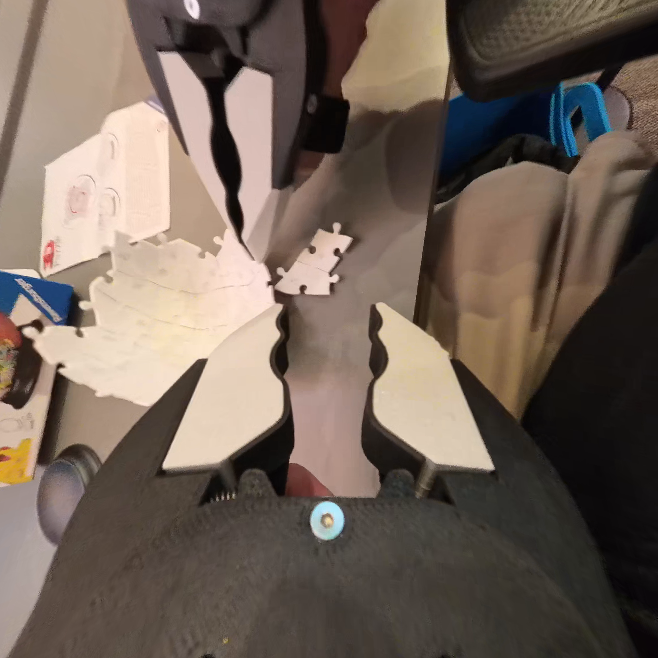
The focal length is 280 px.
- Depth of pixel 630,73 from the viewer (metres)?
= 0.719
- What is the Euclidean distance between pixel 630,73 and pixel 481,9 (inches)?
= 43.2
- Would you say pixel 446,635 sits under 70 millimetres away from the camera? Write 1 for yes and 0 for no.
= 1
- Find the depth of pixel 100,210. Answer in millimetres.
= 291
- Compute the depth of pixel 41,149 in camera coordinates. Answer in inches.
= 14.0
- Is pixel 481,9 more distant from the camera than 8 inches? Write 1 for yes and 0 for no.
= 0
